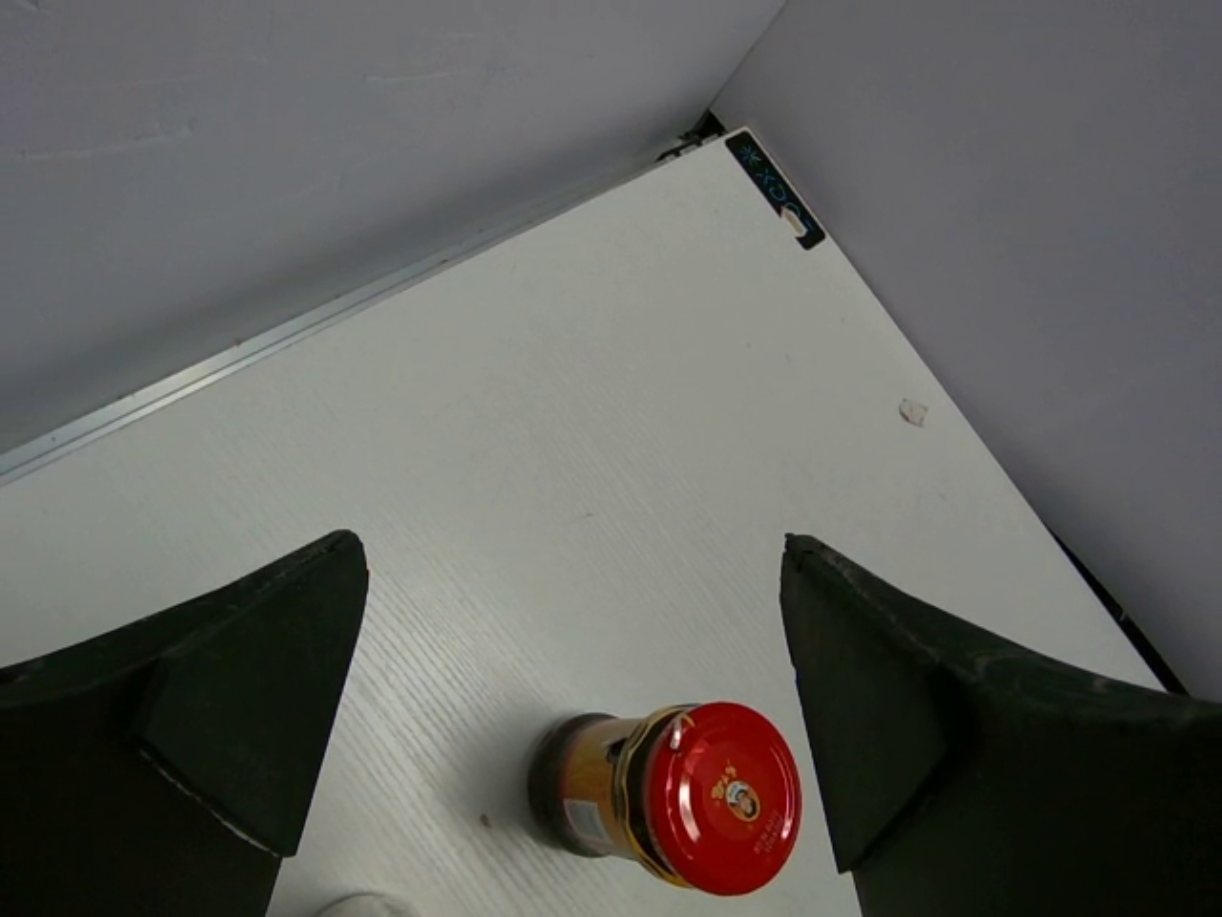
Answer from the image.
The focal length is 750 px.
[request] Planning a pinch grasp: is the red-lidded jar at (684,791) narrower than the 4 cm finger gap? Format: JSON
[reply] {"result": false}
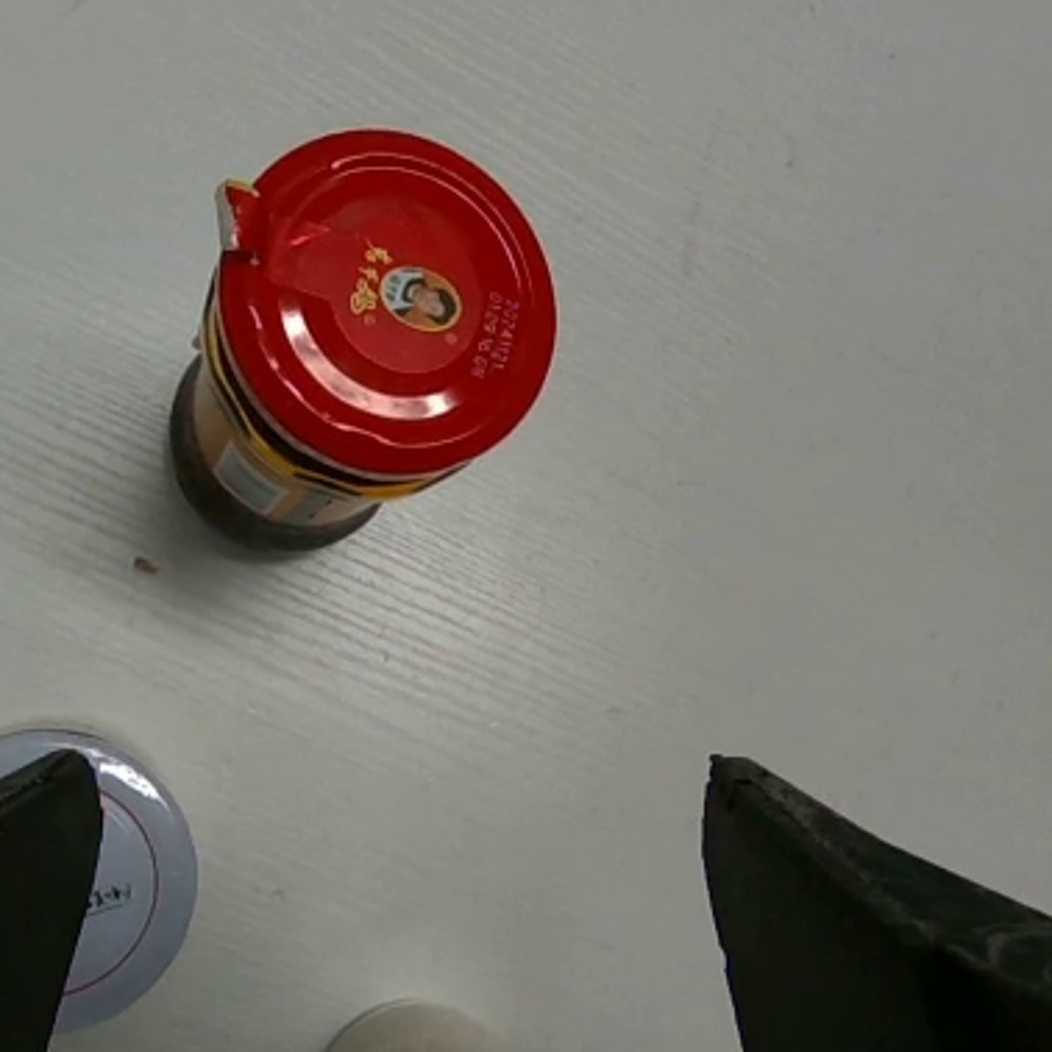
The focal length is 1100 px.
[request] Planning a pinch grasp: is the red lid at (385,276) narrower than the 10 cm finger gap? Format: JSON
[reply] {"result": true}
